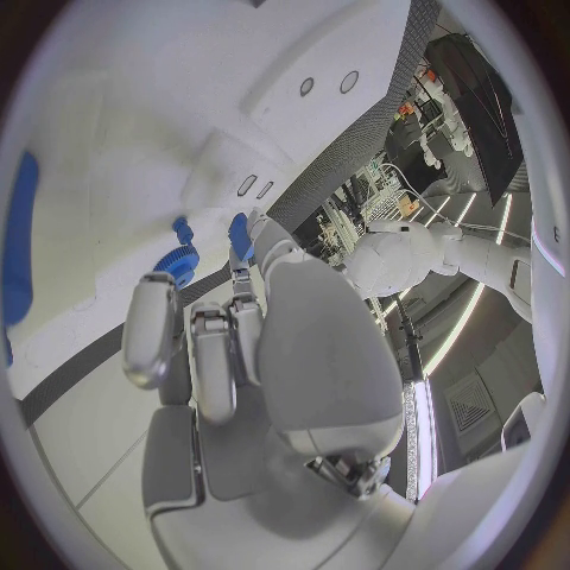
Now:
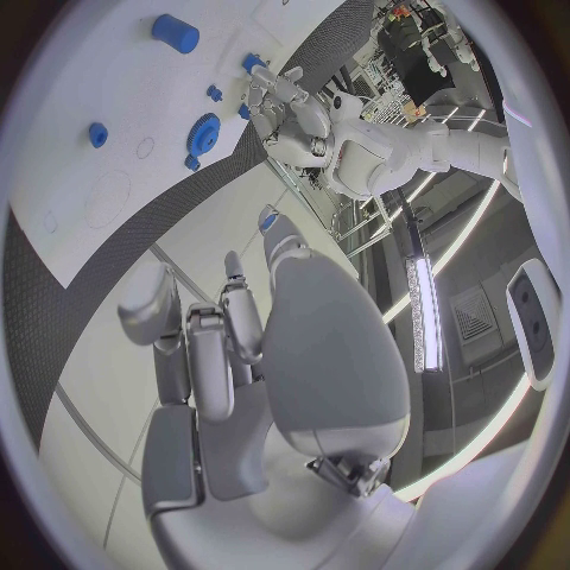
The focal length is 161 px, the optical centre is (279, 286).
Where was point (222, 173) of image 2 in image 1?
[211, 282]
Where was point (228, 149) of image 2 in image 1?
[217, 266]
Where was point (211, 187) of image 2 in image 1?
[197, 294]
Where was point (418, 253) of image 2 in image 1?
[417, 376]
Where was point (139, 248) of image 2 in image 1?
[104, 356]
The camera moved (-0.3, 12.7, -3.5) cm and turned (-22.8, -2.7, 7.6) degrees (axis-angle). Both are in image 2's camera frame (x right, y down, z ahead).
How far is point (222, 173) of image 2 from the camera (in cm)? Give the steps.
Match in image 1: (211, 282)
Lens distortion: too large to triangulate
Depth ~ 42.0 cm
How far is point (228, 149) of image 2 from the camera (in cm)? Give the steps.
Match in image 1: (217, 266)
Lens distortion: too large to triangulate
Depth ~ 32.1 cm
